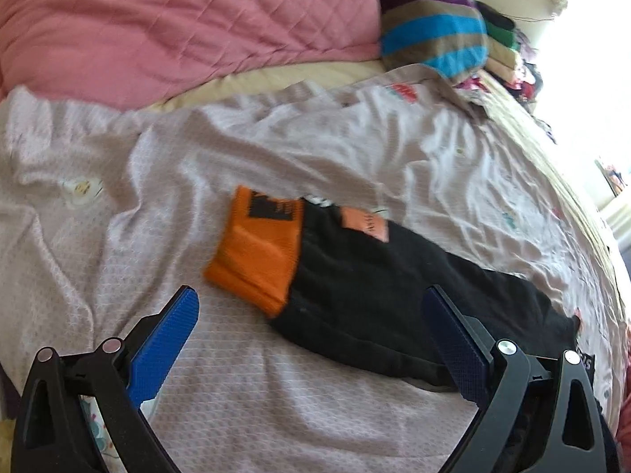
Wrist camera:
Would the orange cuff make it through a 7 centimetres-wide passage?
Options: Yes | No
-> Yes
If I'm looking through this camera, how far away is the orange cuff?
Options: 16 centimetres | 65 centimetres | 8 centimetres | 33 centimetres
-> 16 centimetres
